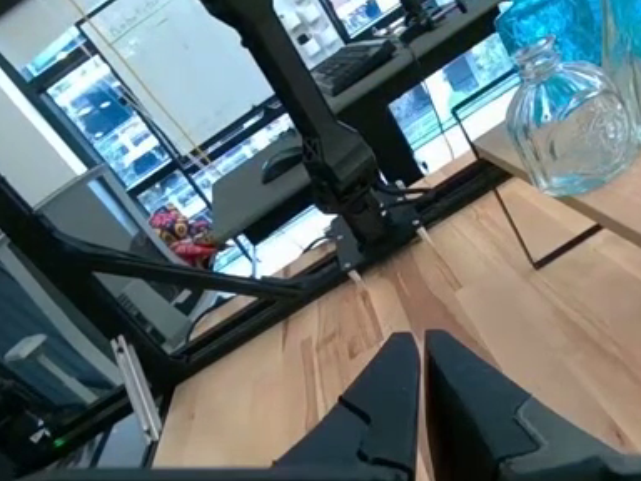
> how far away is the point at x=87, y=182 from the camera in this shot
A) 0.65m
B) 0.38m
C) 1.82m
D) 1.08m
C) 1.82m
> Can you measure the point at x=119, y=172 to the point at x=2, y=268?
A) 0.87m
B) 1.50m
A) 0.87m
> how about the point at x=631, y=127, is it farther than 0.2m from the camera
A) No
B) Yes
B) Yes
> Depth estimate for the point at x=2, y=268, please.
A) 5.36m
B) 15.43m
C) 9.09m
D) 3.16m
D) 3.16m
> Relative to the camera, is the point at x=139, y=398 nearer than the point at x=119, y=172?
A) No
B) Yes
B) Yes
> Who is nearer to the camera, the point at x=25, y=35 or the point at x=610, y=306?
A) the point at x=25, y=35
B) the point at x=610, y=306
B) the point at x=610, y=306
> Judging from the image, how far is the point at x=610, y=306 from the point at x=631, y=127?
A) 0.13m
B) 0.19m
B) 0.19m
